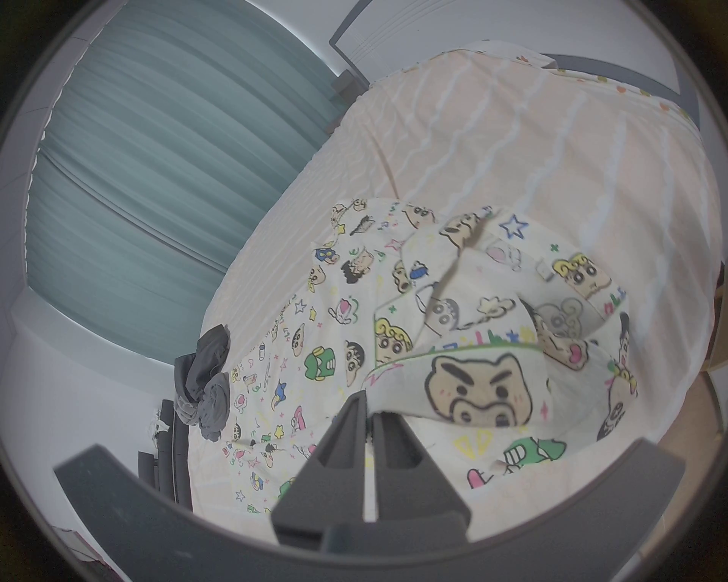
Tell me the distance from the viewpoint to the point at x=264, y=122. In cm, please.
The camera is 97.9 cm from the point at x=264, y=122.

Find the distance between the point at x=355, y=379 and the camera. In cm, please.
I'd say 19.9 cm.

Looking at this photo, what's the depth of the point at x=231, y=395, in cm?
The camera is 40.5 cm from the point at x=231, y=395.

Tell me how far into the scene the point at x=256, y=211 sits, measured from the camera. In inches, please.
Estimated at 52.5 in.

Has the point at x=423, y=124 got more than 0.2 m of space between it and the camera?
yes

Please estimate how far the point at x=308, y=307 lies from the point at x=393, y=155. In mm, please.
That's roughly 341 mm.

